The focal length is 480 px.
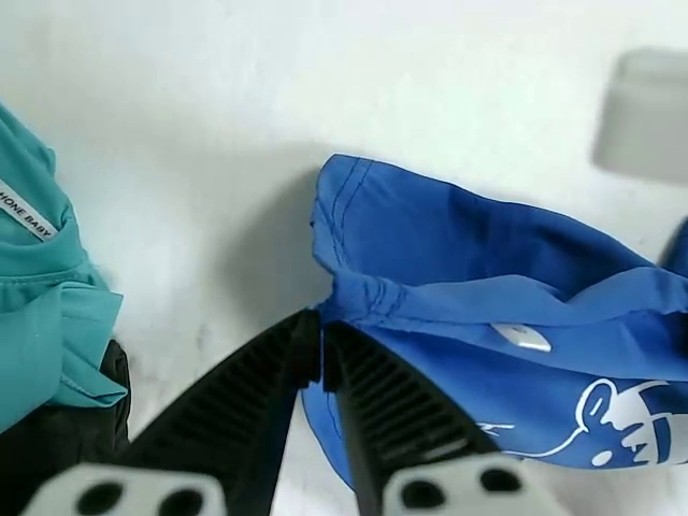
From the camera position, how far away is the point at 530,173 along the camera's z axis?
284 mm

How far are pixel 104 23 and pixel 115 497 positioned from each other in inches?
10.86

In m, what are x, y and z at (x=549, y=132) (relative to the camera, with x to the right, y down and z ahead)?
(0.121, -0.074, 0.286)

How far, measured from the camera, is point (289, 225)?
0.274 m

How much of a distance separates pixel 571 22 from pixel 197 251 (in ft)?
0.840

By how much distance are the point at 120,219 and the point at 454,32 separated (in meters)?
0.217

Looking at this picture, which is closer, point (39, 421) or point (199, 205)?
point (39, 421)

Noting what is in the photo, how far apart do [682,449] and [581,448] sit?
5.9 cm

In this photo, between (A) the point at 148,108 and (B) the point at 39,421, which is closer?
(B) the point at 39,421

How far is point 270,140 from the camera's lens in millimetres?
274

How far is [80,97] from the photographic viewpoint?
0.268m

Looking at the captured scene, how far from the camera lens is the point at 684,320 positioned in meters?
0.244

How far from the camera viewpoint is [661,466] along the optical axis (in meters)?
0.282

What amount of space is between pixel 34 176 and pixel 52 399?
0.336ft

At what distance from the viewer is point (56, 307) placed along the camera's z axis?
0.210 m

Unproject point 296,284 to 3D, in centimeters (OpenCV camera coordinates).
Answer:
(-2.7, 1.5, 27.4)

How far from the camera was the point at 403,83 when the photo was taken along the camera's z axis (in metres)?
0.280

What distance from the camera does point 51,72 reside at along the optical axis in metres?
0.267

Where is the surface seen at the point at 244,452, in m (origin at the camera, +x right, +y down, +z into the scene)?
(-0.017, 0.034, 0.085)

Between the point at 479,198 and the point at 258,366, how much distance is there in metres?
0.187
